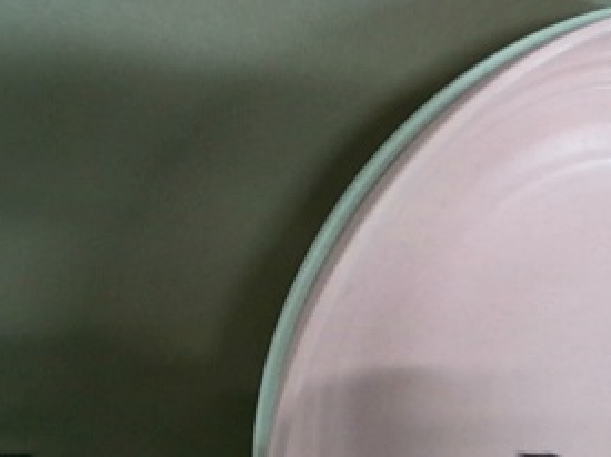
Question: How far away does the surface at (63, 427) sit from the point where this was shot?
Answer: Estimated at 18.4 centimeters.

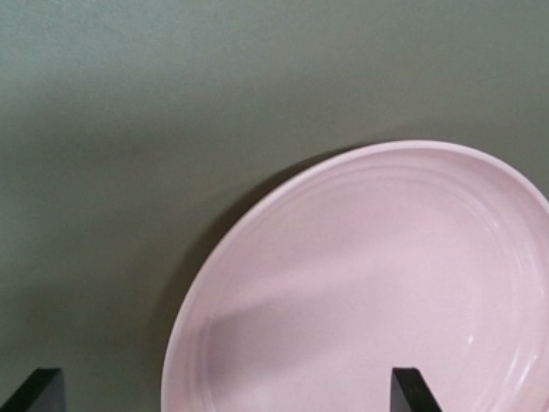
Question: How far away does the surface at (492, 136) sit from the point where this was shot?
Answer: Estimated at 25.5 centimeters.

